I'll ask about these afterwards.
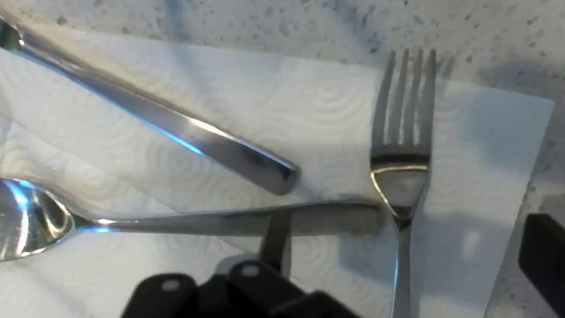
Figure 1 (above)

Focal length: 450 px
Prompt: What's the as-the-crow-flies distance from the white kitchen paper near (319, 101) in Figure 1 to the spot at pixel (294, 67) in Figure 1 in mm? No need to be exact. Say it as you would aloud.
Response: seventeen millimetres

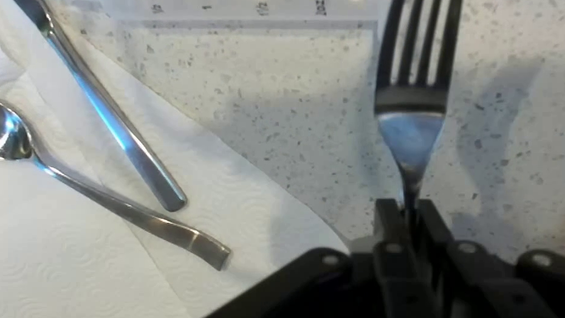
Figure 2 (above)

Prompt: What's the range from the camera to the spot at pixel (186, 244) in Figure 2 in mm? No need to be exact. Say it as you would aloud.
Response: two hundred seventy-eight millimetres

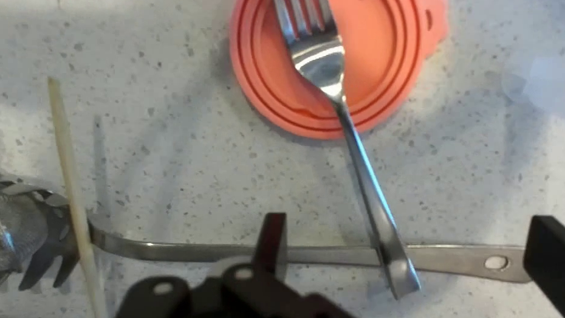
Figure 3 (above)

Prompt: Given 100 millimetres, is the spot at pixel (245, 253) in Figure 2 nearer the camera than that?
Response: no

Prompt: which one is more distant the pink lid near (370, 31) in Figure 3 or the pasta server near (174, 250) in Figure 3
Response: the pasta server

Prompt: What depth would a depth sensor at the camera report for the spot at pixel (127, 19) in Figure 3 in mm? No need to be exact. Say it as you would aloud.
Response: two hundred twenty millimetres

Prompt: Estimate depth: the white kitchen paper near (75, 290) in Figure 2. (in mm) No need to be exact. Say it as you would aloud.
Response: three hundred seven millimetres

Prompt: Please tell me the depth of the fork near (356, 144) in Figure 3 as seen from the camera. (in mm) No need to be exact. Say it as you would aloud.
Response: two hundred twenty-six millimetres

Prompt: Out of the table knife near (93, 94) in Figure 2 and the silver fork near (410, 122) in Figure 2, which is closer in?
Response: the silver fork

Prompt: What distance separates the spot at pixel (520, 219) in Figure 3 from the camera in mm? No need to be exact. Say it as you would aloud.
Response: two hundred fifty millimetres

